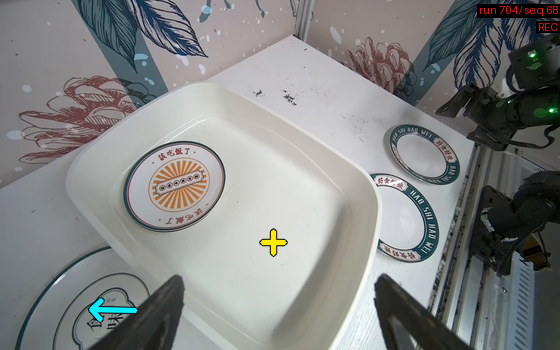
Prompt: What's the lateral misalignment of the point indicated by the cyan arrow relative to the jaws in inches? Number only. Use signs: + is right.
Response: -10.7

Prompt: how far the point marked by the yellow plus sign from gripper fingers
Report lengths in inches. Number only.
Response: 11.1

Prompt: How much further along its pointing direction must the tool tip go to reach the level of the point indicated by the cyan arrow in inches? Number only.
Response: 4.5

